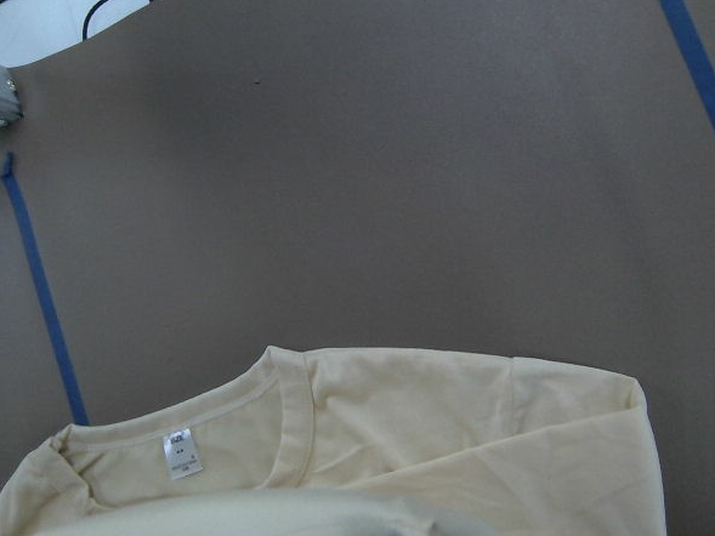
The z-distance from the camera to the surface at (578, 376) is 27.2 centimeters.
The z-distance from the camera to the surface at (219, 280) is 33.7 centimeters.
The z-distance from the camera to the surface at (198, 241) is 34.2 centimeters.
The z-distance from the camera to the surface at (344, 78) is 32.0 centimeters.
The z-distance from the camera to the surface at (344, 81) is 32.0 centimeters.
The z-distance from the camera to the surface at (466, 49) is 30.1 centimeters.
